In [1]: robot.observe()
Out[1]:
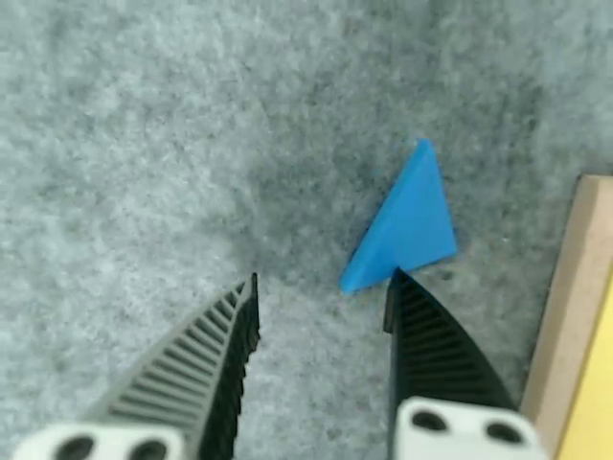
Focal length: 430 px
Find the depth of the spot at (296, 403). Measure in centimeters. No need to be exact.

14 cm

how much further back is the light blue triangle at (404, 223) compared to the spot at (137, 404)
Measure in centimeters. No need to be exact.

4 cm

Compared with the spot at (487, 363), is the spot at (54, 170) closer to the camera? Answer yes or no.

no

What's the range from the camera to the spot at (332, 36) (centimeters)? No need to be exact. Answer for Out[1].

11 cm

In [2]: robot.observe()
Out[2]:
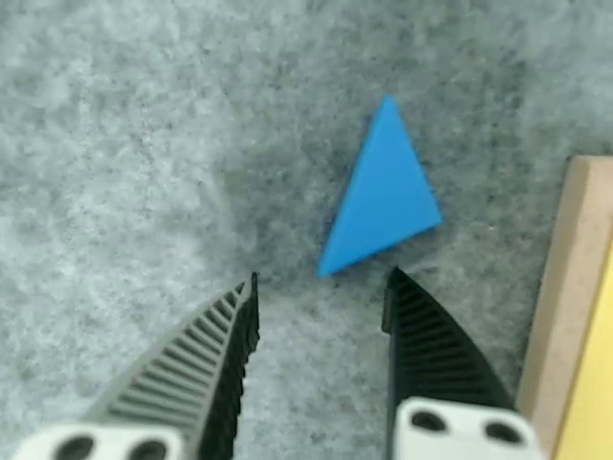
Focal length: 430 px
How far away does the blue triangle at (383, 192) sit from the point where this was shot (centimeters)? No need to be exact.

11 cm

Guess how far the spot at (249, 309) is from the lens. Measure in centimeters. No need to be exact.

11 cm

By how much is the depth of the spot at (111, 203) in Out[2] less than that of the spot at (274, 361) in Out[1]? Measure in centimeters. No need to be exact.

2 cm

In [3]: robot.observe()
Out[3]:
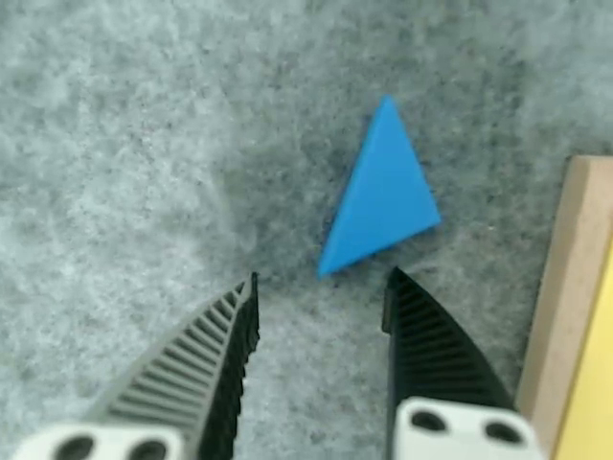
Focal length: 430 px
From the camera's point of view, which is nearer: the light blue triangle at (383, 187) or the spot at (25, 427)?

the light blue triangle at (383, 187)

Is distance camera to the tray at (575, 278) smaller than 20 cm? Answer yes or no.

yes

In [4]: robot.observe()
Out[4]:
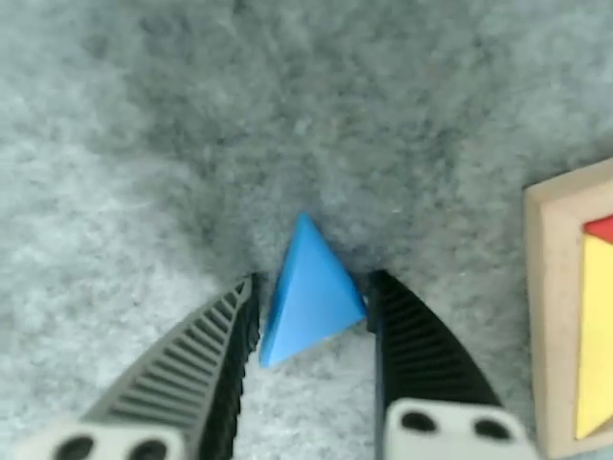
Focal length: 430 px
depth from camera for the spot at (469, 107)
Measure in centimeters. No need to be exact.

10 cm

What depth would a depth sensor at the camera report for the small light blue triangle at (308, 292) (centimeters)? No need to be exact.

11 cm

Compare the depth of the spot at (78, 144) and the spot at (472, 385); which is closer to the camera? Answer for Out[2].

the spot at (472, 385)

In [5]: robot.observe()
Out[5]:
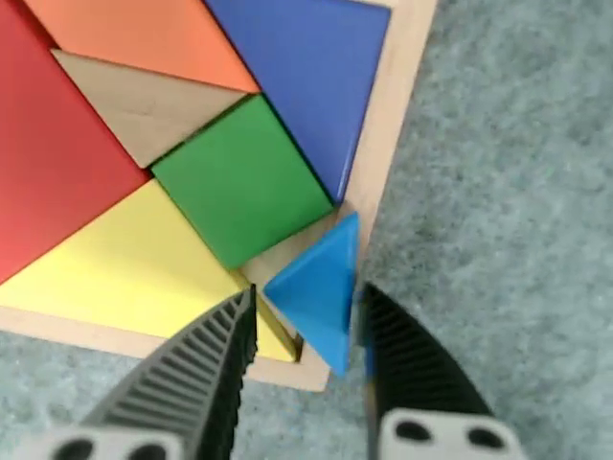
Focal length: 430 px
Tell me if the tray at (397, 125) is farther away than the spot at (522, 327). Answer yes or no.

no

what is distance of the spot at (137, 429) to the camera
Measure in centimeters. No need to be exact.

7 cm

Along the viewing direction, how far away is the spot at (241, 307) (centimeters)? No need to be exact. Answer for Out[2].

10 cm

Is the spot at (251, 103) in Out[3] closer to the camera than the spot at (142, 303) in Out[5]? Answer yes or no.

yes

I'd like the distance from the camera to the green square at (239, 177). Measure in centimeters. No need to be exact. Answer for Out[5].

11 cm

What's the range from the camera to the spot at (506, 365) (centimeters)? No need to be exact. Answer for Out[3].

13 cm

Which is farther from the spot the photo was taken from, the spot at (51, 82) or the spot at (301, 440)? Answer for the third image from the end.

the spot at (301, 440)

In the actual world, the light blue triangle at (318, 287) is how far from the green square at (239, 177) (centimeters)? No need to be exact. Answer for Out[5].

4 cm

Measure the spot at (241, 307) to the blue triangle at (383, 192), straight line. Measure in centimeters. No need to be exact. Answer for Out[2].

4 cm

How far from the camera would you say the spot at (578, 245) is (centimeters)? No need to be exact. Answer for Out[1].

12 cm

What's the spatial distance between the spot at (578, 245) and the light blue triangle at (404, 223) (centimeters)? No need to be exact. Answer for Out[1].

5 cm

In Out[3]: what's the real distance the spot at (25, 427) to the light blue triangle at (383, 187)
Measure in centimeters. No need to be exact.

13 cm

